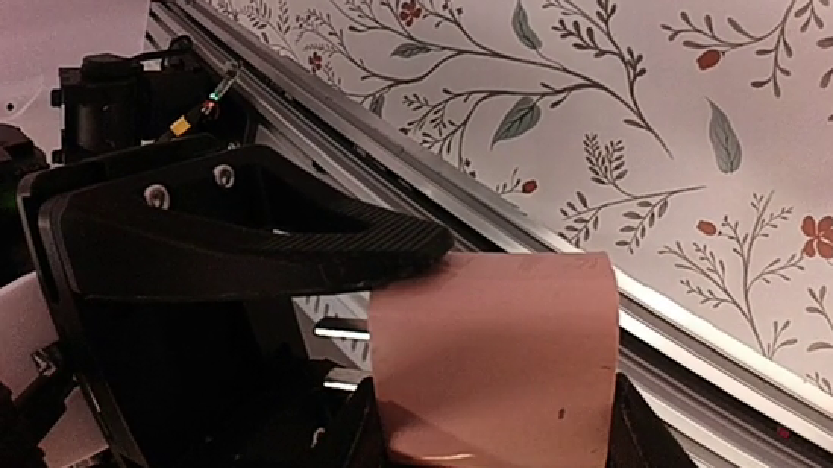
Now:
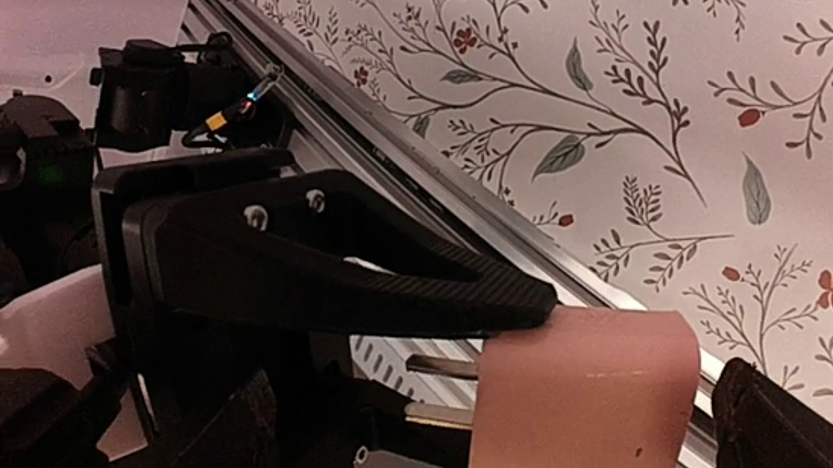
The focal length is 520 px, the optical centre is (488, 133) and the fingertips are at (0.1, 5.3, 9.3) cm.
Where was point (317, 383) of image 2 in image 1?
[269, 368]
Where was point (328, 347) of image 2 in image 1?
[275, 329]
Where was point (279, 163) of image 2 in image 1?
[201, 148]
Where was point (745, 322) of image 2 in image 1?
[727, 278]
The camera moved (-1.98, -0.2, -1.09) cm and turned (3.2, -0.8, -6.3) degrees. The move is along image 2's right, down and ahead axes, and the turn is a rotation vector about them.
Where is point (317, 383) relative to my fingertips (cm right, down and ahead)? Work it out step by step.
Match in image 1: (269, 368)
Lens distortion: too large to triangulate
Depth by eye ≈ 13.6 cm
Right of the camera ≈ -5.0 cm
Down from the camera ≈ 7.4 cm
From the fingertips = (right, down, depth) - fingertips = (-5.0, 7.4, 13.6) - (0.1, 5.3, 9.3) = (-5.1, 2.1, 4.3) cm
Between the fingers? no
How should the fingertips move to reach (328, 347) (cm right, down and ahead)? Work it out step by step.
Match in image 1: (275, 329)
Lens distortion: too large to triangulate
Depth by eye ≈ 14.3 cm
Right of the camera ≈ -4.8 cm
Down from the camera ≈ 6.4 cm
From the fingertips = (right, down, depth) - fingertips = (-4.8, 6.4, 14.3) - (0.1, 5.3, 9.3) = (-4.9, 1.1, 5.0) cm
Between the fingers? no
